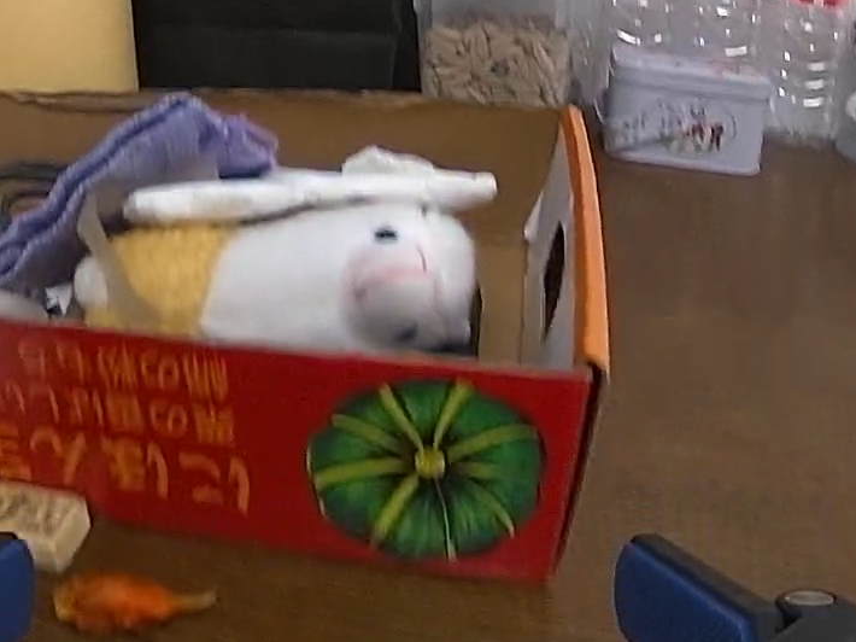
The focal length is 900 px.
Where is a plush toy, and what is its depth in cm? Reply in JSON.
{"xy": [357, 278], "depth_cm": 24.2}
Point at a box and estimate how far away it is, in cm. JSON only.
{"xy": [176, 436], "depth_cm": 23.3}
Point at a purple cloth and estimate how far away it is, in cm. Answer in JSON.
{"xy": [169, 141], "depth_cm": 26.0}
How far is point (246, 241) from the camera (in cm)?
25.9
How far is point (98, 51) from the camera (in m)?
0.544
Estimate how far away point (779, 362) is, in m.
0.335
